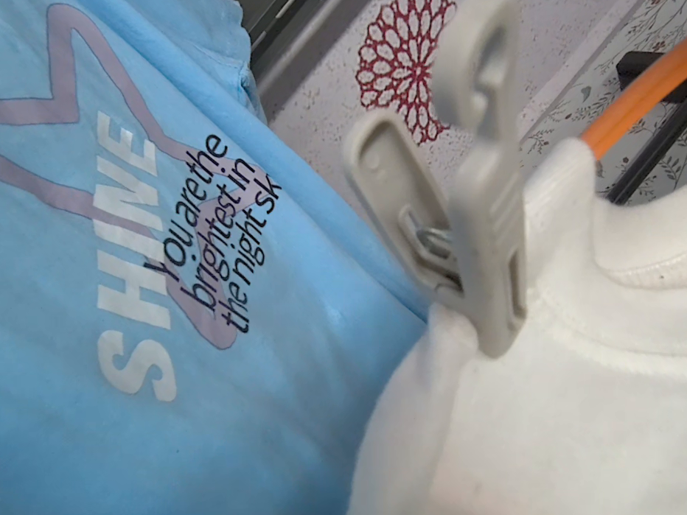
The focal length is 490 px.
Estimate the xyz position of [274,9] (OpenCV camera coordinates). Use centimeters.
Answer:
(-5.4, -18.3, 41.5)

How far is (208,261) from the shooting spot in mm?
239

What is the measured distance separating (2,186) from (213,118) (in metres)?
0.147

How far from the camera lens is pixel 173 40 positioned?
305 millimetres

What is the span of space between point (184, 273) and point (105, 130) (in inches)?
2.72

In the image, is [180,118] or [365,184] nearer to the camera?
[365,184]

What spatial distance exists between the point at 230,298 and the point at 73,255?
0.241 feet

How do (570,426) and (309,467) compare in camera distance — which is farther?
(309,467)

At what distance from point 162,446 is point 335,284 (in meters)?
0.168

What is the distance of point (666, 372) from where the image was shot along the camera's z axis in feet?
0.359

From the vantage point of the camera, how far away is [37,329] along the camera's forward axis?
0.155m

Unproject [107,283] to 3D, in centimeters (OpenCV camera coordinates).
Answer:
(-8.5, 0.9, 18.6)

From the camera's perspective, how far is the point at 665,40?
1.993 feet

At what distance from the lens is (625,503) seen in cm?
10.4

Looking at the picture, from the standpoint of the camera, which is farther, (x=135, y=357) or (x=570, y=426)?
(x=135, y=357)

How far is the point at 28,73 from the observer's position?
0.213 metres

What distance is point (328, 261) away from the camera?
319 mm
